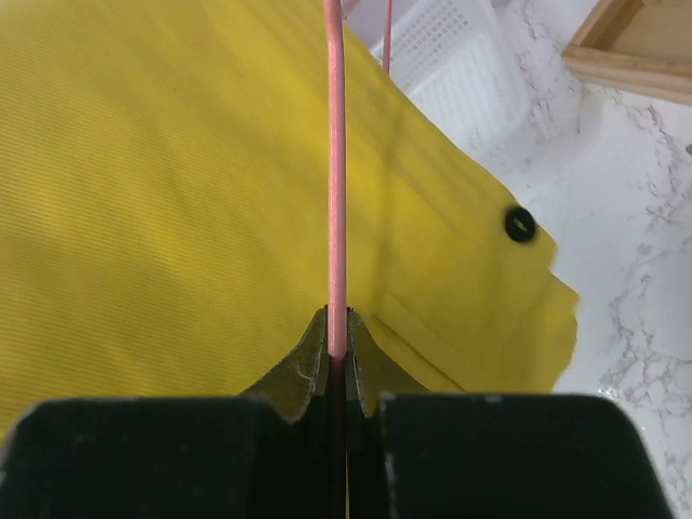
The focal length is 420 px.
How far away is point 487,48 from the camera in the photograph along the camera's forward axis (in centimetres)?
66.3

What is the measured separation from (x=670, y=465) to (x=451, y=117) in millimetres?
530

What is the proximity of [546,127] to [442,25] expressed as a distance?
271 millimetres

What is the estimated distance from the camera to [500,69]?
629 millimetres

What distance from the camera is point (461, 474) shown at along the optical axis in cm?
3.1

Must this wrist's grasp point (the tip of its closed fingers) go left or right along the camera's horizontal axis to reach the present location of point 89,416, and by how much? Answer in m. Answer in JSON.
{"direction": "left", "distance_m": 0.018}

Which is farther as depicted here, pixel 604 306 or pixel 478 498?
pixel 604 306

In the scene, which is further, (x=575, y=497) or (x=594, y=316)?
(x=594, y=316)

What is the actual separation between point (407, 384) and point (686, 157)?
483 millimetres

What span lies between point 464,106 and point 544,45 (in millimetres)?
133

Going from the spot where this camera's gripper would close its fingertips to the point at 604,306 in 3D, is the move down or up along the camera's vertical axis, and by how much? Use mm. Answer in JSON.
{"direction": "down", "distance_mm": 27}

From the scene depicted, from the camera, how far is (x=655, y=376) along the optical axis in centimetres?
38.1

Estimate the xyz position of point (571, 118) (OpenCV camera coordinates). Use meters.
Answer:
(0.284, -0.177, 0.522)

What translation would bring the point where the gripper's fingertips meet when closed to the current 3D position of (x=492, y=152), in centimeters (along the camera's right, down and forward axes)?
(17.8, -14.7, 34.8)

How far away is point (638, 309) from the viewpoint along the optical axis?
0.407m

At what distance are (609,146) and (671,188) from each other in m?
0.087

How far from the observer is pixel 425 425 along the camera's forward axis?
3.3cm

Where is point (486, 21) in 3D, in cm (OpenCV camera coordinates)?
(21.4, -36.0, 63.0)

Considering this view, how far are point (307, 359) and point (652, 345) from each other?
0.420 meters

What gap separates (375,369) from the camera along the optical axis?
0.092 metres

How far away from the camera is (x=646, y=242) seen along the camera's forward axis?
41.9cm

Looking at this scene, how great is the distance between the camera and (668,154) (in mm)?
427

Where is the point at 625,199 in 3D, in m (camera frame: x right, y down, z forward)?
(0.300, -0.065, 0.446)

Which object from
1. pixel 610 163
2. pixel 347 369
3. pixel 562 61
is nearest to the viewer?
pixel 347 369

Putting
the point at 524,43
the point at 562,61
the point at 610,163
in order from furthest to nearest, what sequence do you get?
the point at 524,43, the point at 562,61, the point at 610,163

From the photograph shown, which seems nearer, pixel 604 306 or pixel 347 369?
pixel 347 369

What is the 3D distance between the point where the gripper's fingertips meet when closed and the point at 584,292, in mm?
398
